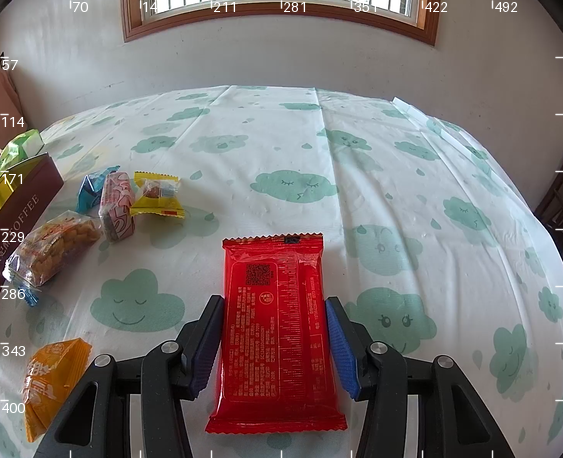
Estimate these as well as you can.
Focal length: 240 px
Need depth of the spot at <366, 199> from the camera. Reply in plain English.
The camera is 0.19 m from the spot at <366, 199>.
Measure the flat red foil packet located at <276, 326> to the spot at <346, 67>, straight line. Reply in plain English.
About 1.13 m, straight-line.
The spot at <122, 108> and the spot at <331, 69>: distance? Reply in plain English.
0.88 m
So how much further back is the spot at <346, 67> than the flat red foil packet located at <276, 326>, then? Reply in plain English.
0.76 m farther.
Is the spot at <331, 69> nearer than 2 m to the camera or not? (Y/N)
Y
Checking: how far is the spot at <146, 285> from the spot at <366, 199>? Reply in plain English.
It's about 0.18 m.
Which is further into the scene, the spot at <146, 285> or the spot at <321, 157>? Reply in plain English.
The farther one is the spot at <321, 157>.
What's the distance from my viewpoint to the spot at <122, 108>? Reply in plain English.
0.40 m.
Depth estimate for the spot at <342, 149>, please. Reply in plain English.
Depth: 0.25 m.
